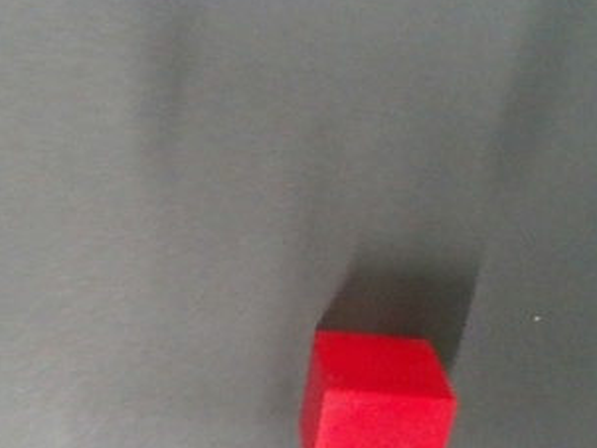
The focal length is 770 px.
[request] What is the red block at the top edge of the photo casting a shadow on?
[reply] A grey surface, but the block is at the bottom edge.
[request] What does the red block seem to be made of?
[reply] Possibly painted wood or plastic
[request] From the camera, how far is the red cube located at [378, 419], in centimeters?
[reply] 19.8
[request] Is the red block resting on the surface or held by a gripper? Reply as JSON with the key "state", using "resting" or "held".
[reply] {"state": "resting"}
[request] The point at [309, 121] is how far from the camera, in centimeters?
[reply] 20.6
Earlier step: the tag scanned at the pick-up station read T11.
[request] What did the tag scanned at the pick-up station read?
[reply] T11
